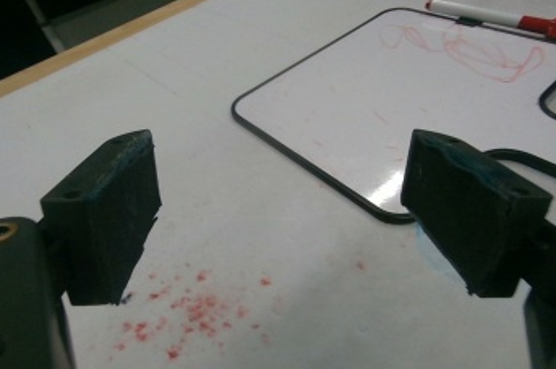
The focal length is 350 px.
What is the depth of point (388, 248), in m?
0.17
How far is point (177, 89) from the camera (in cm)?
30.5
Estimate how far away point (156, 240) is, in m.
0.20
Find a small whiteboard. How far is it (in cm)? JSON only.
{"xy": [419, 72], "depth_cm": 25.8}
